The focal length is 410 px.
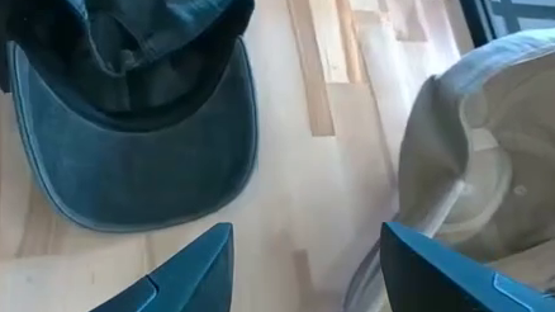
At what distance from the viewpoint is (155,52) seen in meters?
0.317

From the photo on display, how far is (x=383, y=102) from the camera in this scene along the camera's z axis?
0.396 metres

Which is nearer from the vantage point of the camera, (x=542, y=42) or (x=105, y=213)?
(x=542, y=42)

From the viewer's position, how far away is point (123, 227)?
0.284 meters

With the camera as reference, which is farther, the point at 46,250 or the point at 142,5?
the point at 142,5

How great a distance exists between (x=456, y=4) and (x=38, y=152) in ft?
1.446

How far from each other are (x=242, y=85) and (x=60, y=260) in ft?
0.580

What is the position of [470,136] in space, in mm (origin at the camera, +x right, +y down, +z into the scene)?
(100, -10, 213)

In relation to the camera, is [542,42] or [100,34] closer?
[542,42]

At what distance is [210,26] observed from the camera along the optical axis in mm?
316

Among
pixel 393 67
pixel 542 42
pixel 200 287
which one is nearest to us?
pixel 200 287

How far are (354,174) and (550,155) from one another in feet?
0.484

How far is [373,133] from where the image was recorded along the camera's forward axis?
0.381m

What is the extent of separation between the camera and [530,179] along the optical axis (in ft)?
1.017

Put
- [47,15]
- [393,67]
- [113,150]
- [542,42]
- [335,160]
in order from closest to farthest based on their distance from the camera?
1. [542,42]
2. [47,15]
3. [113,150]
4. [335,160]
5. [393,67]

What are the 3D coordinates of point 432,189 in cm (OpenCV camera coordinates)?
(8.8, 1.9, 23.2)

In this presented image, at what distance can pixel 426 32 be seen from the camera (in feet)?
1.444

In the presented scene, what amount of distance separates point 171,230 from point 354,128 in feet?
0.602

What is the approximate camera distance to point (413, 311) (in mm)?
86

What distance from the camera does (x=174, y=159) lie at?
30.8 centimetres

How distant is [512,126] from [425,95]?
106mm

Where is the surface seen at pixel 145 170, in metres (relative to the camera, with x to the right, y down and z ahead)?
(-0.096, 0.011, 0.300)

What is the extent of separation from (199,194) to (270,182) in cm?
6.3
